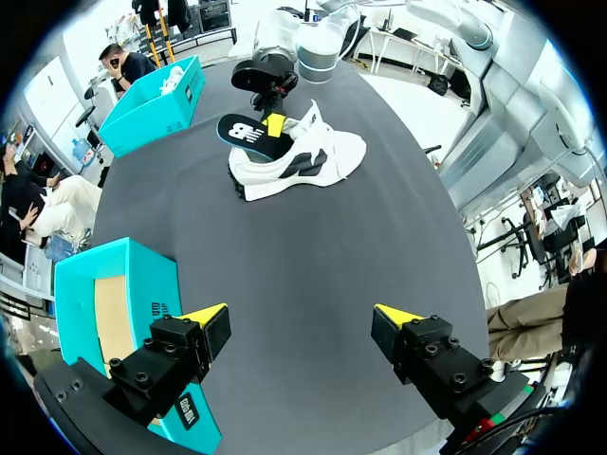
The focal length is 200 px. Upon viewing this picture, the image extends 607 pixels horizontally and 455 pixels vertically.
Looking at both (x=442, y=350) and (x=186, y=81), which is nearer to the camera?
(x=442, y=350)

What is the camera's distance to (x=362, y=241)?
36.1cm

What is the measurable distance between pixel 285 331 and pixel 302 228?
0.182 m

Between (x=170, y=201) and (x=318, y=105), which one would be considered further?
(x=318, y=105)

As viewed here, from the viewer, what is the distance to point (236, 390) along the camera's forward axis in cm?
25.0

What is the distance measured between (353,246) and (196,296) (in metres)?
0.296

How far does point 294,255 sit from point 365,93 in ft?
2.081

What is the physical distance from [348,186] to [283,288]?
0.243 meters

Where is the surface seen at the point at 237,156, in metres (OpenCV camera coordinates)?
(-0.108, -0.127, 0.309)

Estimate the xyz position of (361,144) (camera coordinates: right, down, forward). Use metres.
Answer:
(0.128, -0.188, 0.387)

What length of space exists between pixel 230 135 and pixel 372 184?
0.989 feet

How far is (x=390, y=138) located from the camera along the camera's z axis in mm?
475

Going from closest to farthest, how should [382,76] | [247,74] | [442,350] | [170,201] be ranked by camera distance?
[442,350], [247,74], [170,201], [382,76]

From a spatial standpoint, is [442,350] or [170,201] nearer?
[442,350]

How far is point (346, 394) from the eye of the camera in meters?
0.257

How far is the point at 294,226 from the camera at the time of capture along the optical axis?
0.365 meters

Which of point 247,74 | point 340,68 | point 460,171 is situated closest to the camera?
point 247,74

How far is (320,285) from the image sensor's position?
328 mm

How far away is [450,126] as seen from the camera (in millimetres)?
1803

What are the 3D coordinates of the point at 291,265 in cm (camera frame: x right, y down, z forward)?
(-1.7, 5.7, 33.8)

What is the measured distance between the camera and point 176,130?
44.6 centimetres

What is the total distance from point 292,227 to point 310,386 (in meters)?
0.288

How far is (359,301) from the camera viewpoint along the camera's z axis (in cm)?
32.1
